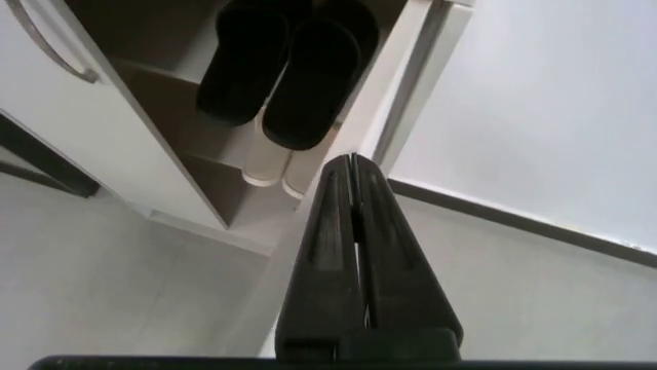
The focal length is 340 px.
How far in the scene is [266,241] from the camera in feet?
2.692

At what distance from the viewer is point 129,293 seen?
2.947 ft

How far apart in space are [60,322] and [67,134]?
24.62 inches

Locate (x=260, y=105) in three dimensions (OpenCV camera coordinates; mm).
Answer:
(-83, -98, 416)

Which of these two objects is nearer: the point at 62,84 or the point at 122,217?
the point at 62,84

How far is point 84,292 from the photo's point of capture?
0.896m

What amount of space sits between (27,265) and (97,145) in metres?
0.665

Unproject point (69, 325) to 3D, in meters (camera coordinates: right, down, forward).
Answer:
(-0.673, 0.369, 0.866)

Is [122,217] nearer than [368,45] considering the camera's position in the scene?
No

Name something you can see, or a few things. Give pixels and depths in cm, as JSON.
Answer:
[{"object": "black slippers", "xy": [318, 77], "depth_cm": 41.6}]

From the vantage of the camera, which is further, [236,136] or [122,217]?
[122,217]

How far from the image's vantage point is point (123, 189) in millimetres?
748

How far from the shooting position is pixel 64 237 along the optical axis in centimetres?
95.1

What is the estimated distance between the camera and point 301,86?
41.6 cm

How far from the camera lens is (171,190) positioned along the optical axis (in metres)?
0.647

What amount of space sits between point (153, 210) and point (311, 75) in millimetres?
742

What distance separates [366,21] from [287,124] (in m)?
0.184

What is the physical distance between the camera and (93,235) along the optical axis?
0.955 m
